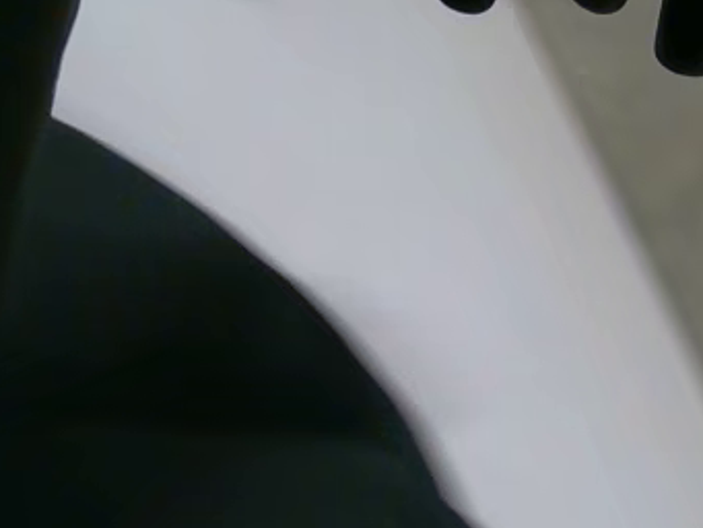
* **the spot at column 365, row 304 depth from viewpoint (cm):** 39
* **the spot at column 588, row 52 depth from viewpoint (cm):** 74
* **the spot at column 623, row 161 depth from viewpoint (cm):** 71
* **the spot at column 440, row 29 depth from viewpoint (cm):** 61
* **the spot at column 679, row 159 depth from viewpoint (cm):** 68
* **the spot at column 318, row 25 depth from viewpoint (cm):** 48
